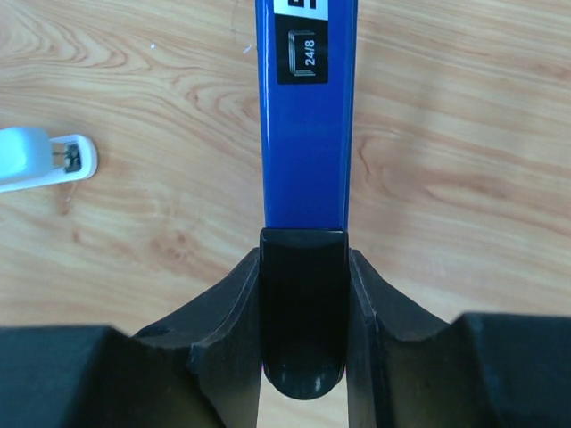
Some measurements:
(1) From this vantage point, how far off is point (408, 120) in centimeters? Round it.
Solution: 22 centimeters
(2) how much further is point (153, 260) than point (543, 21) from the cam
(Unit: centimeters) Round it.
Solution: 5 centimeters
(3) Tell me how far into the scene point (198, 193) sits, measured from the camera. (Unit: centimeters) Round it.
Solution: 25 centimeters
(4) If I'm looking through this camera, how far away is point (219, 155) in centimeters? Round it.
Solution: 25 centimeters
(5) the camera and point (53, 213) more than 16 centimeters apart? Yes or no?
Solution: Yes
